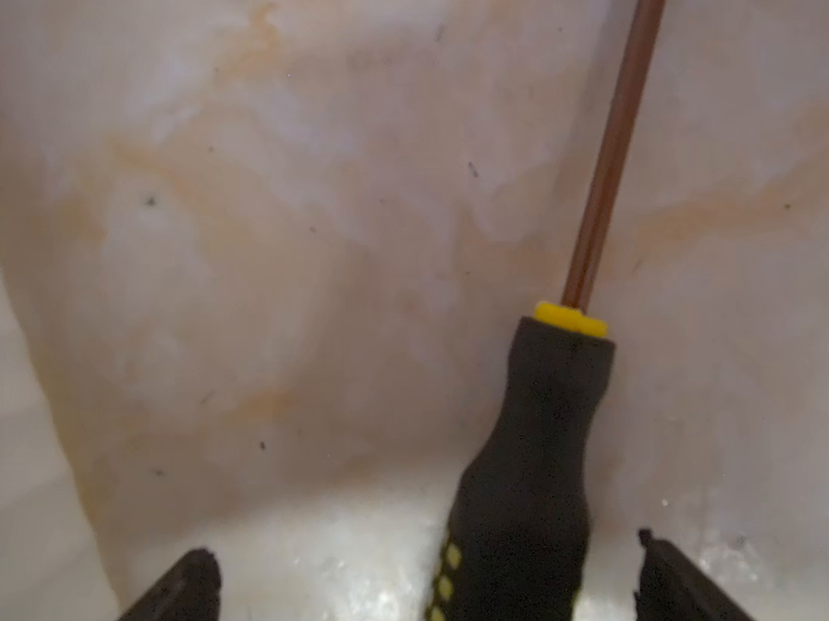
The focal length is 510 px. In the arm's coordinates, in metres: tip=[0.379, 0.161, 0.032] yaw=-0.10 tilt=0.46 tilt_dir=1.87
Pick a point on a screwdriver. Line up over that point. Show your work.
Screwdriver: pixel (512, 549)
Spot straight below the gripper: (416, 588)
Offset right in the picture: about 0.018 m
Offset up in the picture: about 0.013 m
Picture right, in the arm's axes = (cos(yaw), sin(yaw)) = (cos(-0.10), sin(-0.10)) = (0.995, -0.100)
Picture up, in the arm's axes = (-sin(yaw), cos(yaw)) = (0.100, 0.995)
Move = offset right * picture right + offset up * picture up = 0.018 * (0.995, -0.100) + 0.013 * (0.100, 0.995) = (0.019, 0.011) m
Goal = tip + move = (0.379, 0.161) + (0.019, 0.011) = (0.398, 0.172) m
Length of the move = sqrt(0.019^2 + 0.011^2) = 0.022 m
Lined up before the move (within 0.02 m)? 0.022 >= 0.02, so no
